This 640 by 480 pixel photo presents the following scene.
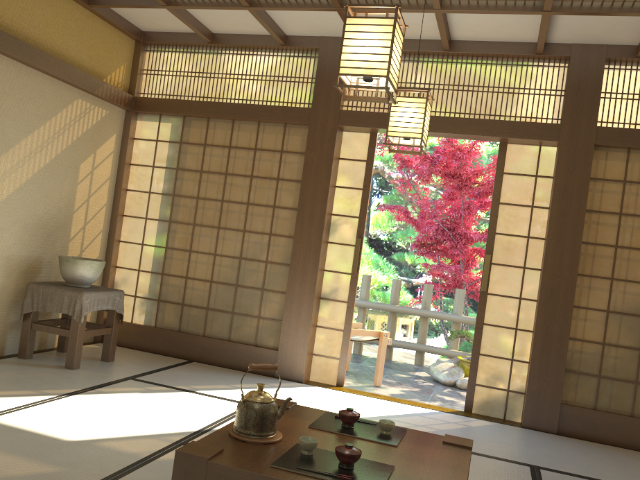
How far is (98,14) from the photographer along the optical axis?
17.4 ft

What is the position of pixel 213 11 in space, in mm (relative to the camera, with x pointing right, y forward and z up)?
(-884, 5131, 1902)

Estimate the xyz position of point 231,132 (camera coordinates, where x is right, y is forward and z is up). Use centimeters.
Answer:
(-81, 565, 99)

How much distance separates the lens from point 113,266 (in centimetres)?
587

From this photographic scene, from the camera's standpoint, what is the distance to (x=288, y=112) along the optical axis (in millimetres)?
5421

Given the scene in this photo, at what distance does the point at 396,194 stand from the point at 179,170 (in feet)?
20.4

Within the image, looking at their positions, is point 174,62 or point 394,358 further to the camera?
point 394,358

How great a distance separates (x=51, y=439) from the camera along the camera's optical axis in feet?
10.1

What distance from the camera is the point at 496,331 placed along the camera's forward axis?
5017 millimetres

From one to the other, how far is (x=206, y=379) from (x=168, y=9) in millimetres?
2988

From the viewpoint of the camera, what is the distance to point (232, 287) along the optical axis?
5.57 m

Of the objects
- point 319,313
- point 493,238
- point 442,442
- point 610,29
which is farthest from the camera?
point 319,313

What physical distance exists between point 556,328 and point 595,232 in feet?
2.62

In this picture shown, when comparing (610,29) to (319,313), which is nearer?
(610,29)

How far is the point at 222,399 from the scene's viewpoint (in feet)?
14.2

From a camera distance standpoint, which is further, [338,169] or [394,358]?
[394,358]

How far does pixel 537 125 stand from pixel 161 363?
364 centimetres

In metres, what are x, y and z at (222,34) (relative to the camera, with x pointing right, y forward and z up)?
(-0.90, 5.65, 1.88)

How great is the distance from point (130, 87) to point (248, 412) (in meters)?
4.34

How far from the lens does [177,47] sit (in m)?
5.87

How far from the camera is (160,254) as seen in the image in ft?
19.0

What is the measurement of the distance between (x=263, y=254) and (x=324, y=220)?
665 millimetres

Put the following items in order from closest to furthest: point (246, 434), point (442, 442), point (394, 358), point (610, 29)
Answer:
point (246, 434) < point (442, 442) < point (610, 29) < point (394, 358)
